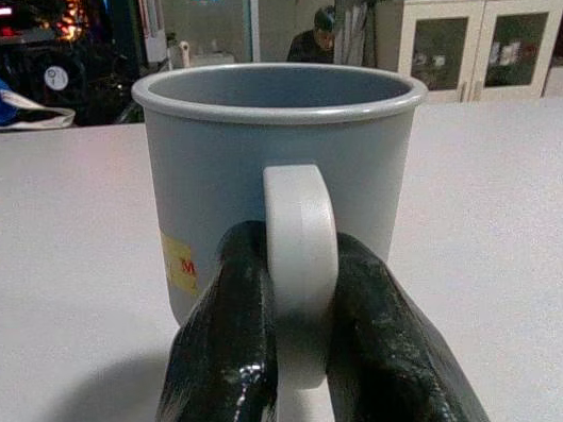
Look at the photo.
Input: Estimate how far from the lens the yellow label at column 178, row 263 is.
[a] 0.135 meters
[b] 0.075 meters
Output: a
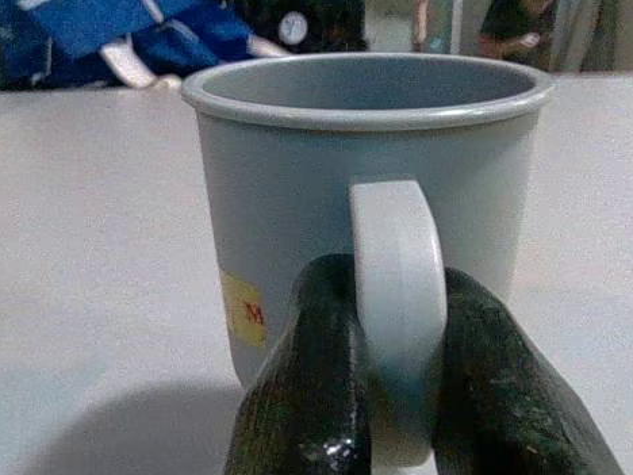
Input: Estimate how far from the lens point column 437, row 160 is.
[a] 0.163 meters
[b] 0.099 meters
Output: b
